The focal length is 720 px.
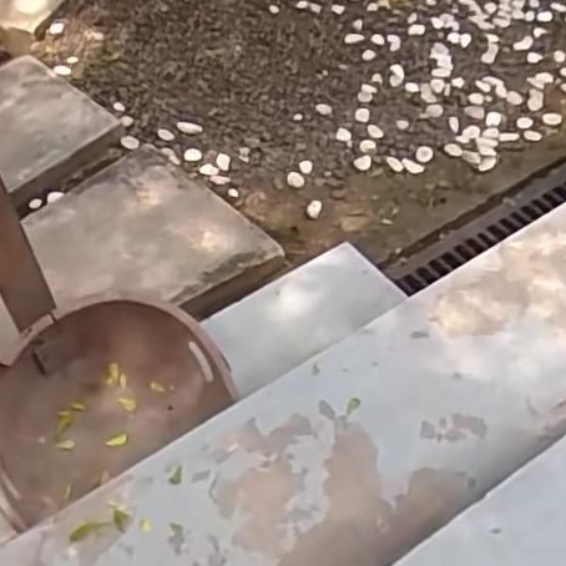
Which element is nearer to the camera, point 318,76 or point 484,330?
point 484,330

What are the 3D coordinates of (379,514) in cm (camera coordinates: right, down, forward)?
(13.8, 33.2, 108.8)

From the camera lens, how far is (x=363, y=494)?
3.634 ft

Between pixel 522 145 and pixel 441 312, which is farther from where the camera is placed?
pixel 522 145

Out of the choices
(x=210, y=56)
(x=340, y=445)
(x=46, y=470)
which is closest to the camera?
(x=340, y=445)

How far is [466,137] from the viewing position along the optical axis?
183.3 cm

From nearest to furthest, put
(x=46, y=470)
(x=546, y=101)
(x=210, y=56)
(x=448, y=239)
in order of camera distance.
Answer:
(x=46, y=470) → (x=448, y=239) → (x=546, y=101) → (x=210, y=56)

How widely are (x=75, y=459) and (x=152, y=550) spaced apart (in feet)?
0.971

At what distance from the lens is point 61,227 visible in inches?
67.60

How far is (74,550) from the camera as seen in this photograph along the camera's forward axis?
3.490ft

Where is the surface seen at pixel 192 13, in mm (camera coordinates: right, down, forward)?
(-272, -817, 2117)

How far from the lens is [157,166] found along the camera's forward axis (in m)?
1.812

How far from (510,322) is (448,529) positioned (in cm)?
45.0

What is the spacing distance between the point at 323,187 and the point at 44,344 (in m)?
0.828

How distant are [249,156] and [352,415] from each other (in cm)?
88.6

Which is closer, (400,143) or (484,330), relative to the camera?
(484,330)

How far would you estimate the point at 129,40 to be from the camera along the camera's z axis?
6.785 feet

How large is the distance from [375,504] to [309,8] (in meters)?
1.539

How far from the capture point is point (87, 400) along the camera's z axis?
1.339 m

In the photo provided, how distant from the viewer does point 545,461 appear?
0.984 meters

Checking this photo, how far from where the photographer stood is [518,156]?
5.920 ft

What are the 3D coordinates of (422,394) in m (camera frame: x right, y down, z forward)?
(0.222, 0.178, 1.201)

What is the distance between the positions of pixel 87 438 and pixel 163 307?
0.271 m
